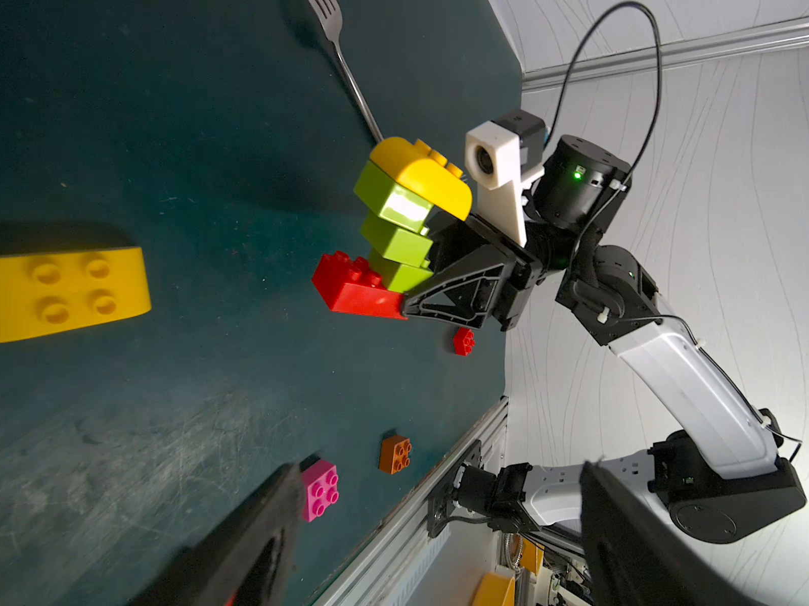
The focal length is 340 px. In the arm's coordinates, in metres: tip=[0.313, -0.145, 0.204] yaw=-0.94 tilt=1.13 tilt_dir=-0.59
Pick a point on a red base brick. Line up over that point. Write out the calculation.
Red base brick: at (353, 291)
Going straight down, the gripper lands at: (122, 367)
Error right in the image ≈ 0.081 m
Error up in the image ≈ 0.033 m
Image right, in the arm's axes = (cos(yaw), sin(yaw)) = (cos(-0.94), sin(-0.94)) = (0.590, -0.808)
Image up, in the arm's axes = (-sin(yaw), cos(yaw)) = (0.808, 0.590)
Move = error right × image right + error up × image up = 0.081 × (0.590, -0.808) + 0.033 × (0.808, 0.590) = (0.074, -0.046) m
Goal = tip + move = (0.313, -0.145) + (0.074, -0.046) = (0.387, -0.191) m
Length of the move = √(0.074² + (-0.046)²) = 0.087 m
Lined up already (within 0.02 m)? 0.087 ≥ 0.02, so no
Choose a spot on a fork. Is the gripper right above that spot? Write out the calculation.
Fork: at (342, 57)
Going straight down, the gripper lands at: (122, 367)
Error right in the image ≈ 0.165 m
Error up in the image ≈ 0.206 m
Image right, in the arm's axes = (cos(yaw), sin(yaw)) = (cos(-0.94), sin(-0.94)) = (0.590, -0.808)
Image up, in the arm's axes = (-sin(yaw), cos(yaw)) = (0.808, 0.590)
Move = error right × image right + error up × image up = 0.165 × (0.590, -0.808) + 0.206 × (0.808, 0.590) = (0.264, -0.012) m
Goal = tip + move = (0.313, -0.145) + (0.264, -0.012) = (0.577, -0.157) m
Length of the move = √(0.264² + (-0.012)²) = 0.264 m
Lined up (within 0.02 m)? 0.264 ≥ 0.02, so no
